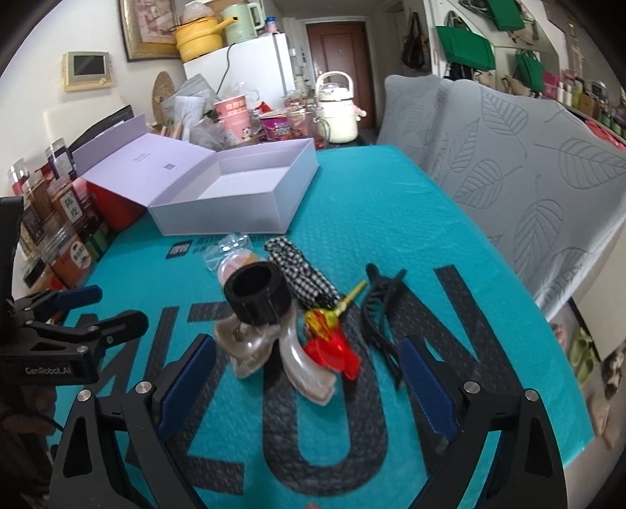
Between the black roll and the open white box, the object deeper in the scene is the open white box.
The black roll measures 4.0 centimeters across.
